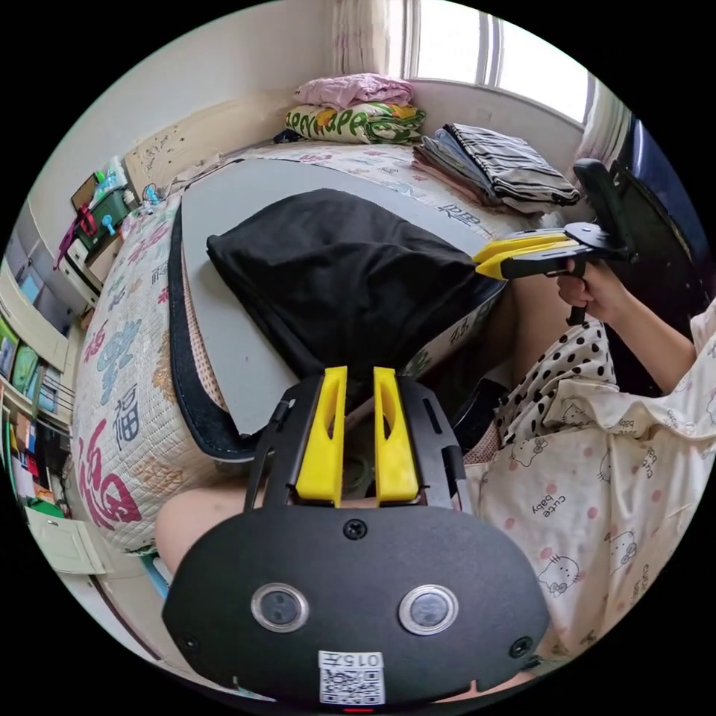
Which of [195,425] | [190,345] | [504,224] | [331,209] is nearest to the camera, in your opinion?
[195,425]

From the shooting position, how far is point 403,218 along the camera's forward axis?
0.43m

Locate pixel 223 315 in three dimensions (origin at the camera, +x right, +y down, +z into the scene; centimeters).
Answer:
(-25.4, -9.5, 33.6)

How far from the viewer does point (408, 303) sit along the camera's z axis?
315 mm

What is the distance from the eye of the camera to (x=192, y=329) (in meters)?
0.34

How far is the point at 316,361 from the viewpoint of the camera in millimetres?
288

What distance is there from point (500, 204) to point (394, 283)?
751 mm

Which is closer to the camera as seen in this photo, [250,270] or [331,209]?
[250,270]

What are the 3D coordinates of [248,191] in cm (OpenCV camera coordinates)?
(-46.6, -73.3, 62.2)

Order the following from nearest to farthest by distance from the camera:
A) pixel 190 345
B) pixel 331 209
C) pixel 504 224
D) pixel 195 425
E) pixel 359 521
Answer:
pixel 359 521, pixel 195 425, pixel 190 345, pixel 331 209, pixel 504 224

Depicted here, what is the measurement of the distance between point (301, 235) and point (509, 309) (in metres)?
0.67

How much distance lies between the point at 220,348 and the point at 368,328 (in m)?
0.25

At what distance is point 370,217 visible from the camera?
40.6cm

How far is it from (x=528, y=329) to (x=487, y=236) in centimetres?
30.3

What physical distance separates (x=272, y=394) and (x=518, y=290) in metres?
0.71

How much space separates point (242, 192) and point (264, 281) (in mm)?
746

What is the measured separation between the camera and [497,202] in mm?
548

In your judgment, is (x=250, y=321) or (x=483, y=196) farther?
(x=483, y=196)

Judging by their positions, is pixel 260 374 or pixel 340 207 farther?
pixel 340 207

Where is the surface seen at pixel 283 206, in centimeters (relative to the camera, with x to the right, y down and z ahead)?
(-18.7, -38.9, 40.7)

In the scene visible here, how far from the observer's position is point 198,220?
565 millimetres

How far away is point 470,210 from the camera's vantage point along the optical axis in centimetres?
55.8

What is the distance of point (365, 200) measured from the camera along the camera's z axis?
0.43m
